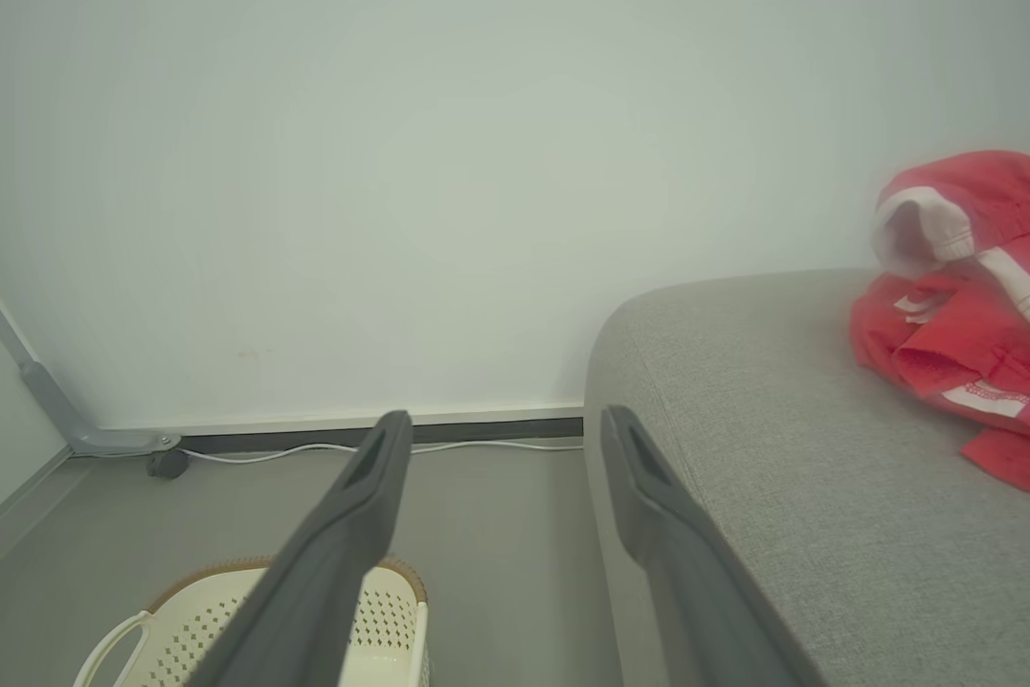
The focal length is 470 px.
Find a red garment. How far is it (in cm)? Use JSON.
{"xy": [982, 326], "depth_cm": 24.5}
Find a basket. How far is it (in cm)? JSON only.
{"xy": [182, 621], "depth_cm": 49.4}
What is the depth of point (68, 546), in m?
0.762
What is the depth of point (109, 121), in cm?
61.2
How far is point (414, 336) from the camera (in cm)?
78.5
